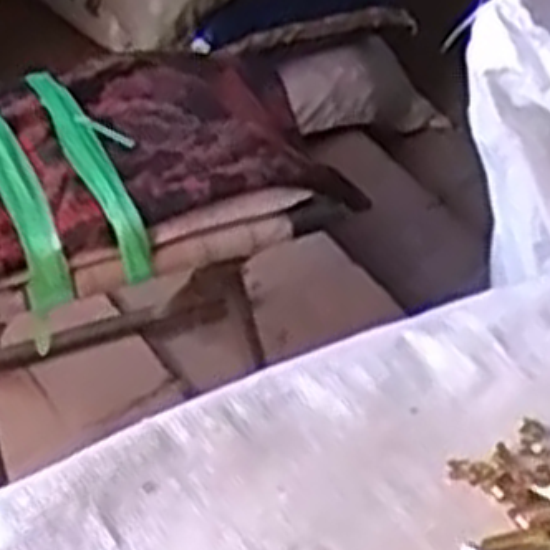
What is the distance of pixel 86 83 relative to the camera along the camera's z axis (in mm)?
1131

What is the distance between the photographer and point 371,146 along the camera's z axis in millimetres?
1909

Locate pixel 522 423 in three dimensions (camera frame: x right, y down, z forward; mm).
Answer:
(130, 78, 687)

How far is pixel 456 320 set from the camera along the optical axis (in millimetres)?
751

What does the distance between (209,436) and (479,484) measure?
0.14 m

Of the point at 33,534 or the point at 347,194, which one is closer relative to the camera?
the point at 33,534

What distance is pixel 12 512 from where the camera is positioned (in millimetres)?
616

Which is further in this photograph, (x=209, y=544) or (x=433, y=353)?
(x=433, y=353)

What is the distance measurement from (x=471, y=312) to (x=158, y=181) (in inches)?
13.41

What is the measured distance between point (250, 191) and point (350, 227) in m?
0.93

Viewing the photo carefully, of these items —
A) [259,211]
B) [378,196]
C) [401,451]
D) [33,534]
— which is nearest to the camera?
[33,534]

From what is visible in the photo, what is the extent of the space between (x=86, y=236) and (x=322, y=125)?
3.024ft

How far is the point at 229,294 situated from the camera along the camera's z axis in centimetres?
133.9

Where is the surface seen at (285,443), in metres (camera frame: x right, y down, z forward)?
(0.006, 0.086, 0.677)

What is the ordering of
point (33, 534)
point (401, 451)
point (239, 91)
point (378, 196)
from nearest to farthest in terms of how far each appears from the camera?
1. point (33, 534)
2. point (401, 451)
3. point (239, 91)
4. point (378, 196)

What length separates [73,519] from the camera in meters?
0.62

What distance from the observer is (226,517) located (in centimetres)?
64.3

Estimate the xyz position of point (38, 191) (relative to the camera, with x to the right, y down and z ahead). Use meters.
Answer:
(-0.181, -0.065, 1.016)

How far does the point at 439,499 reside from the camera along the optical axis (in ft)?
2.14

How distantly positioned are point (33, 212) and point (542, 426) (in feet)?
1.52

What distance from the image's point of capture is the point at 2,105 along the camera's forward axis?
3.664ft

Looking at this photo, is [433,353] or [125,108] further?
[125,108]

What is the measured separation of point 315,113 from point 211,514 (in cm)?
125.1
